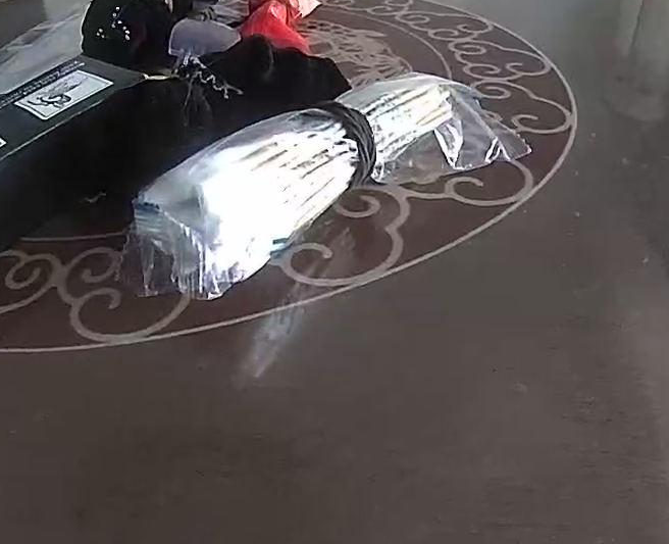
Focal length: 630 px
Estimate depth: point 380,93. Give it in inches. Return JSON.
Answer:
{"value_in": 8.4}
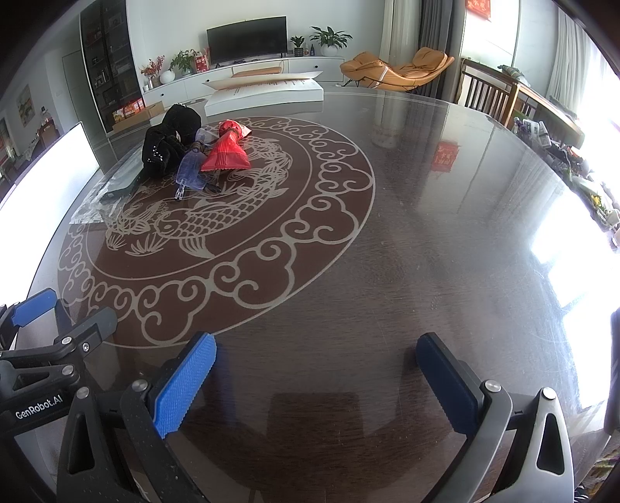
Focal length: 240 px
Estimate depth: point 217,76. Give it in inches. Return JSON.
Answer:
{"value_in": 73.4}
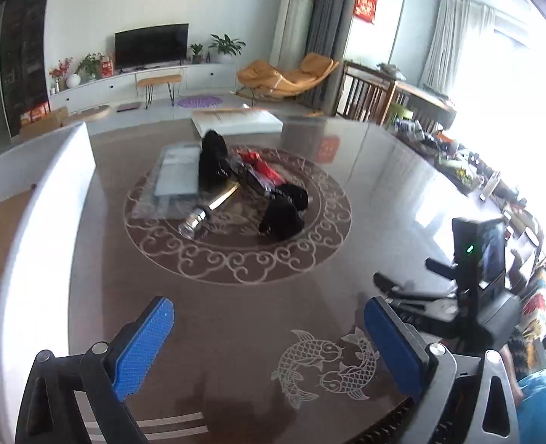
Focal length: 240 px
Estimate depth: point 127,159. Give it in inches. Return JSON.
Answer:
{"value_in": 15.5}
